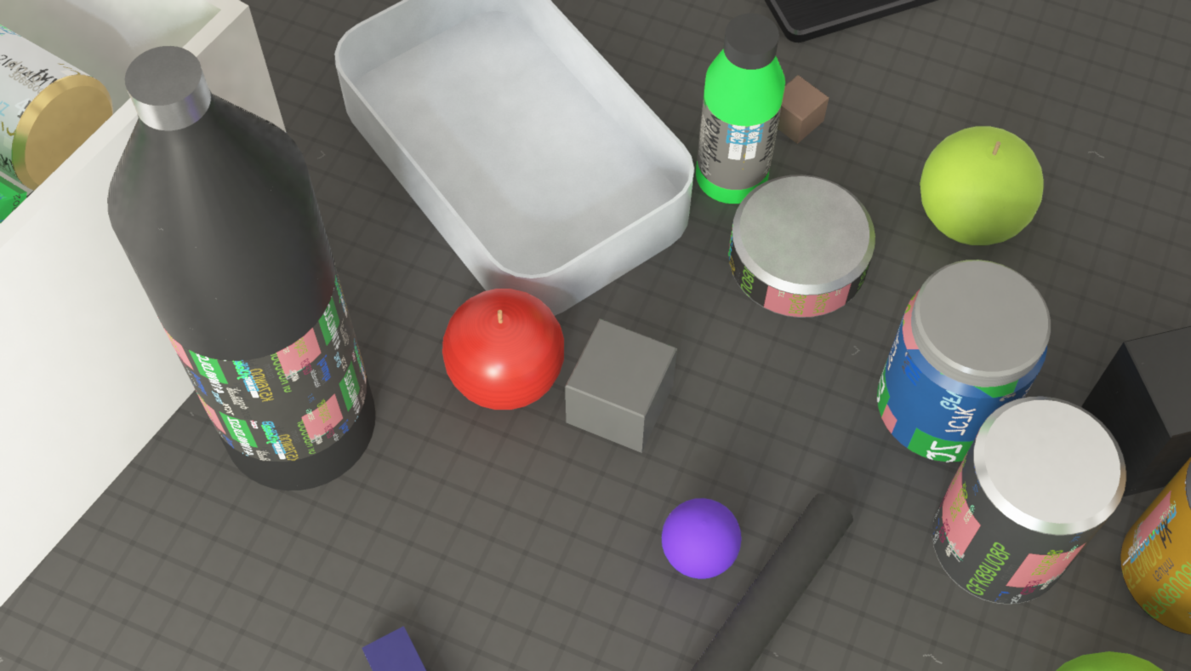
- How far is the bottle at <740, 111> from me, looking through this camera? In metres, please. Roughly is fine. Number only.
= 0.85
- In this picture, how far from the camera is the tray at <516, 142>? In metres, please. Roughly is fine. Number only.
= 0.94
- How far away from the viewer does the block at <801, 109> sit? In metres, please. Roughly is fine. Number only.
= 0.93
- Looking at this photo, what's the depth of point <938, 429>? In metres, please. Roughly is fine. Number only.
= 0.80
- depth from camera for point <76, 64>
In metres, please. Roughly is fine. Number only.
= 0.88
